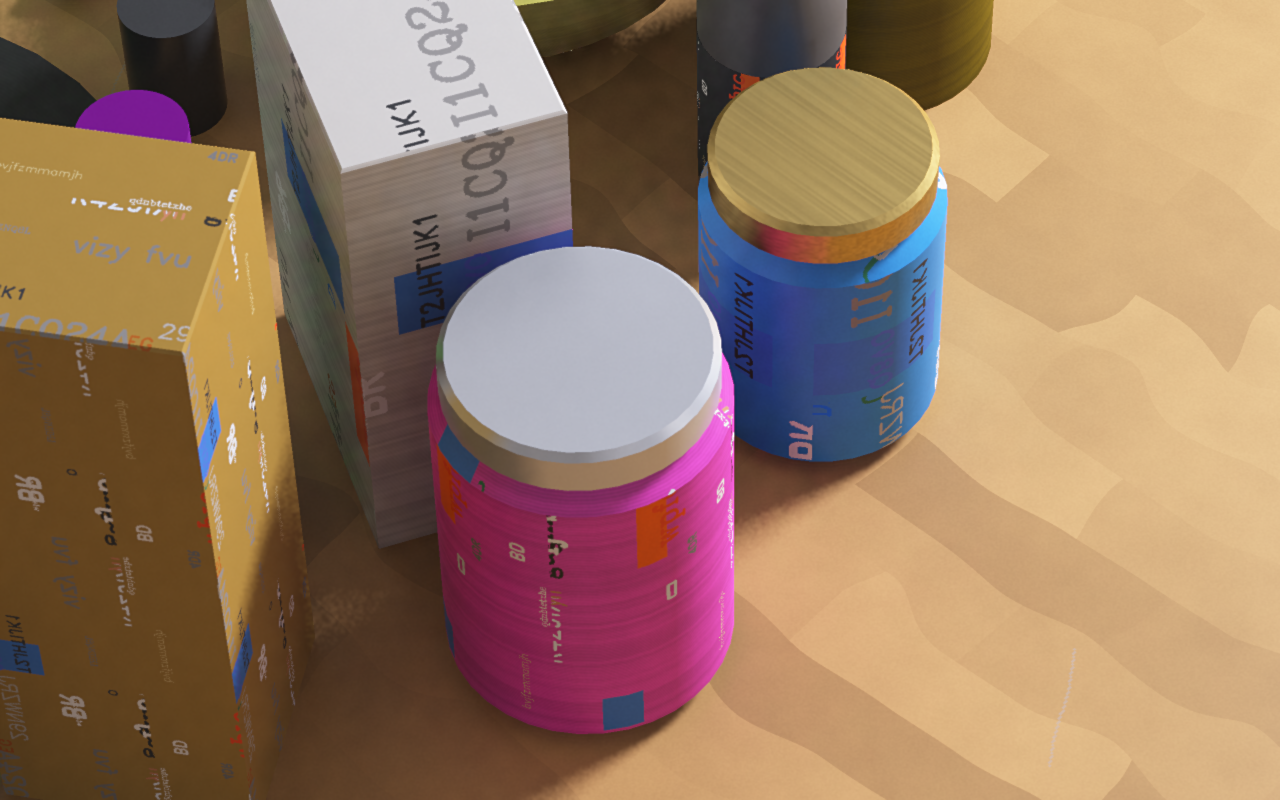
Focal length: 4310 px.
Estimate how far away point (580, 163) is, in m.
1.323
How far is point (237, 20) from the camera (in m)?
1.365
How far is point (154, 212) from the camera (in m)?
1.042
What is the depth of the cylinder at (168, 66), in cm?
130.2
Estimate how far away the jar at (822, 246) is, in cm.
125.3
